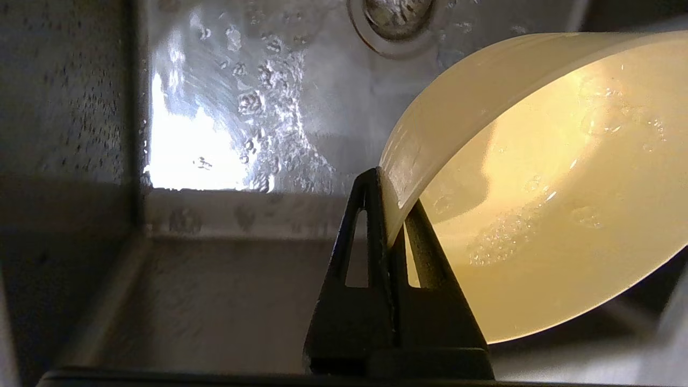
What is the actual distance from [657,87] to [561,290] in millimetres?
89

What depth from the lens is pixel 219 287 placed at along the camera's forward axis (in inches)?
12.03

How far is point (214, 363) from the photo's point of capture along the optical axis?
236mm

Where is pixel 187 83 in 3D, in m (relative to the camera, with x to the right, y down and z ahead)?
(-0.144, -0.105, 0.318)

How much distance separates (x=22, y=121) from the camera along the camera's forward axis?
14.9cm

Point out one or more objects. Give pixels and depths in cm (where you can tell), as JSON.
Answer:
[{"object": "drain", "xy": [398, 11]}, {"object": "bowl", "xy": [537, 215], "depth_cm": 17.0}]

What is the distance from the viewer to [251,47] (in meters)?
0.326

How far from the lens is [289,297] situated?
31.4 cm

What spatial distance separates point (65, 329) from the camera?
202mm

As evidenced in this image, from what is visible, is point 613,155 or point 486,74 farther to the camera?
point 613,155

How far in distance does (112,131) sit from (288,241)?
20.3 centimetres

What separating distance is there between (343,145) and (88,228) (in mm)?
245

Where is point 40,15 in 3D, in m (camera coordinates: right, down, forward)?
(-0.139, -0.083, 0.157)

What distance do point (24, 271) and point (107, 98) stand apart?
14.0cm

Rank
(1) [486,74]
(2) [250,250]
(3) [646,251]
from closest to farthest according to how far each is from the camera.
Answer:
1. (1) [486,74]
2. (3) [646,251]
3. (2) [250,250]

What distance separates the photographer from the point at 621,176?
0.146 metres

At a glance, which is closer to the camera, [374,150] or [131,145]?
[131,145]

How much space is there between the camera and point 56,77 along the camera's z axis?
0.176 meters
